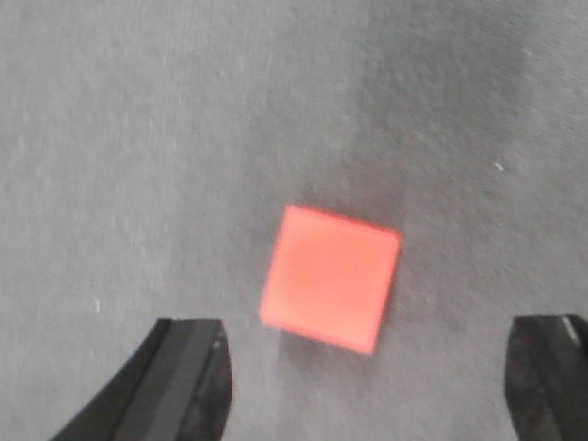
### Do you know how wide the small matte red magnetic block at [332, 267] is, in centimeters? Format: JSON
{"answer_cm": 3.6}

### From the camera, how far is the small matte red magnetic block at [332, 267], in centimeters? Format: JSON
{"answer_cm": 17.8}

